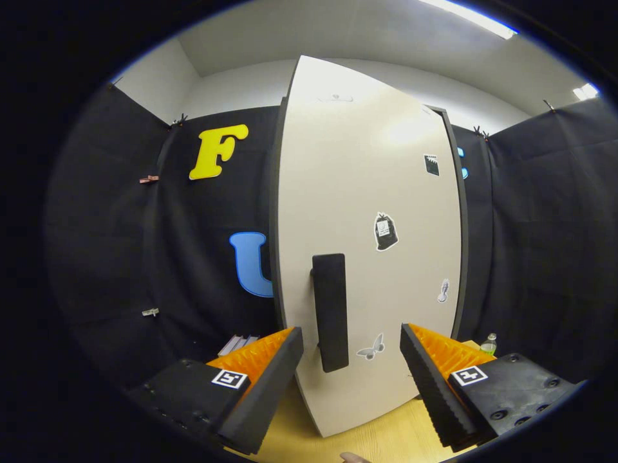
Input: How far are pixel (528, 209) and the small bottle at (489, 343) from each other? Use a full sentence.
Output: The direct distance between pixel (528, 209) and the small bottle at (489, 343) works out to 811 mm.
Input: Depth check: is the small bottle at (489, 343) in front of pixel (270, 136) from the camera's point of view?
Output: yes
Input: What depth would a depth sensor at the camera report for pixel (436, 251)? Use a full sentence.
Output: Pixel (436, 251) sits 318 mm from the camera.
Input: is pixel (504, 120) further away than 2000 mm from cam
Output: no
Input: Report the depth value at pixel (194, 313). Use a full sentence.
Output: From the lens, pixel (194, 313) is about 833 mm away.
